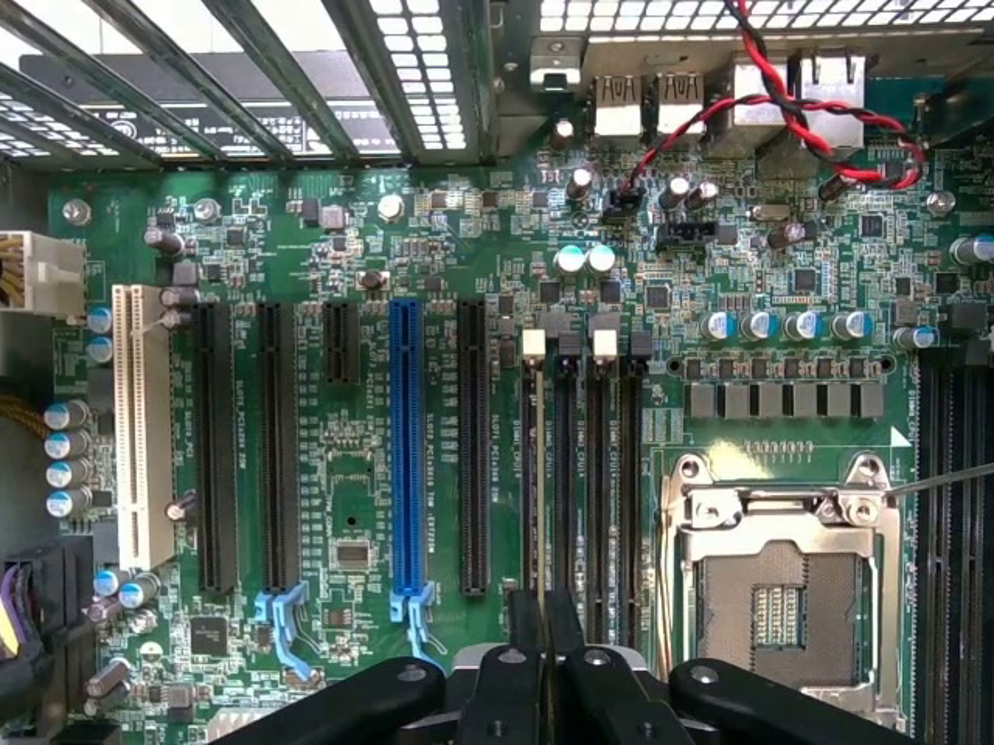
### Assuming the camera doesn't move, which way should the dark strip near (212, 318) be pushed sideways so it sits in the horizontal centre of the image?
Right

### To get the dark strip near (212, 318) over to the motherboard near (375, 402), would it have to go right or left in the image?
Right

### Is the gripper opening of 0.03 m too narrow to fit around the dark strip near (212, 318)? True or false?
False

